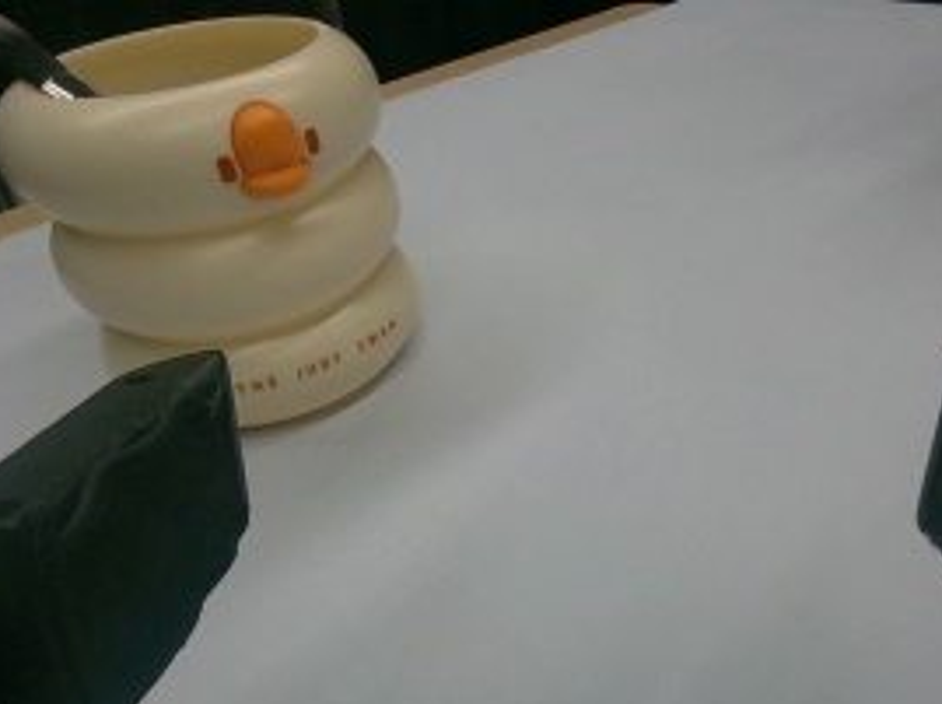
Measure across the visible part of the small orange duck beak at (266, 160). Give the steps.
True span ≈ 2.1 cm
Opposite edges: (254, 198), (282, 115)
Apparent span = √((282 − 254)² + (198 − 115)²) = 88 px
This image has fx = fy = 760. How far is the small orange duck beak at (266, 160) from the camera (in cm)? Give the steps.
Distance = focal length × true span / apparent span = 760 × 2.1 / 88 = 18.1 cm
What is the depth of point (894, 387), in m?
0.230
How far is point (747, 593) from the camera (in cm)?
17.6
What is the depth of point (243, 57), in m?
0.235
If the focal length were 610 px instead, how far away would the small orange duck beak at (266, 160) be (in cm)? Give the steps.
Distance = focal length × true span / apparent span = 610 × 2.1 / 88 = 14.6 cm
